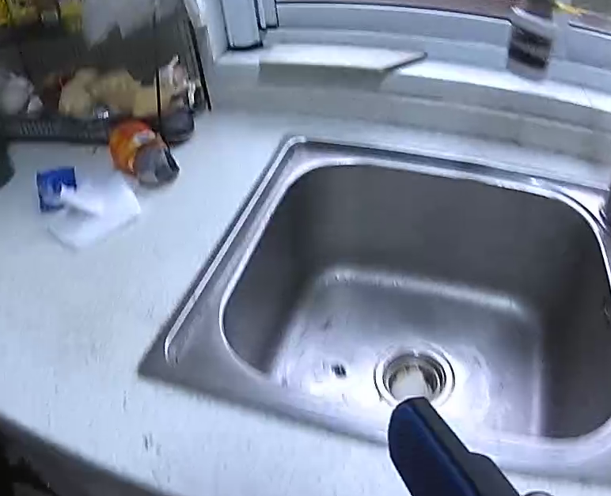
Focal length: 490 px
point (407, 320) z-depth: 64.5 cm.
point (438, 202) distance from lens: 60.5 cm.
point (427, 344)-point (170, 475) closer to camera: Point (170, 475).
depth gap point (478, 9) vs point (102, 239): 14.2 cm.
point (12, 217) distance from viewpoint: 52.8 cm.
